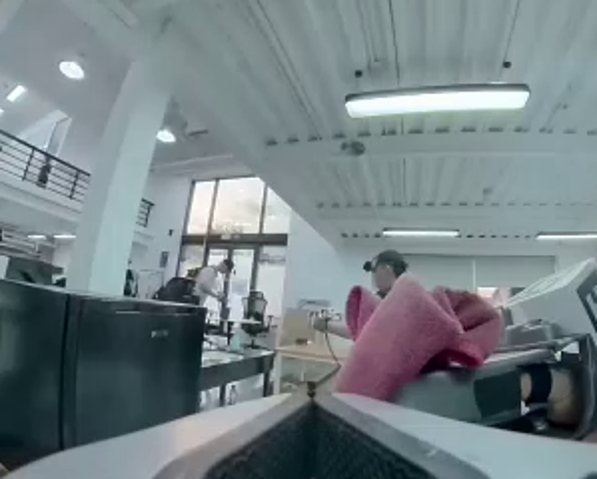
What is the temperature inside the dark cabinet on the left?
The photo cannot show that
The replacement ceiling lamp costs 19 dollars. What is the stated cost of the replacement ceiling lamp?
19 dollars
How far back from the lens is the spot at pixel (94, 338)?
~19 in
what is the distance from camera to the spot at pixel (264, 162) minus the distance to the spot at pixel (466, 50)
~60 in
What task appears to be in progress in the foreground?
Handling a cloth, apparently
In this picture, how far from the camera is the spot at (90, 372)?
~19 in
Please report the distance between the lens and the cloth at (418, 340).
~5 in
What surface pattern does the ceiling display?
Parallel ridges or corrugations
